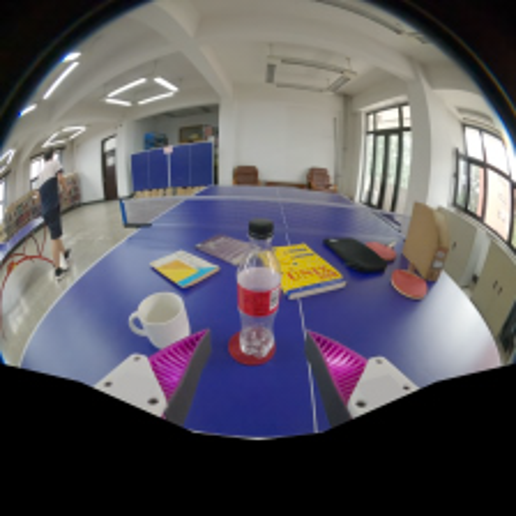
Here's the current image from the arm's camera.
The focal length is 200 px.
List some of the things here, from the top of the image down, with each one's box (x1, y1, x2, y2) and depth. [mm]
- brown chair: [233, 166, 260, 184]; 5350 mm
- brown chair: [306, 168, 336, 193]; 5441 mm
- table tennis net: [120, 191, 401, 240]; 1211 mm
- plastic bottle: [237, 219, 281, 357]; 251 mm
- dark purple book: [196, 235, 251, 265]; 708 mm
- black pouch: [322, 237, 387, 272]; 673 mm
- red table tennis paddle: [366, 242, 396, 260]; 734 mm
- yellow book: [274, 244, 346, 299]; 569 mm
- yellow and blue notebook: [150, 251, 219, 288]; 584 mm
- red table tennis paddle: [392, 270, 428, 299]; 540 mm
- white mug: [129, 293, 191, 348]; 371 mm
- red round coaster: [228, 332, 276, 366]; 362 mm

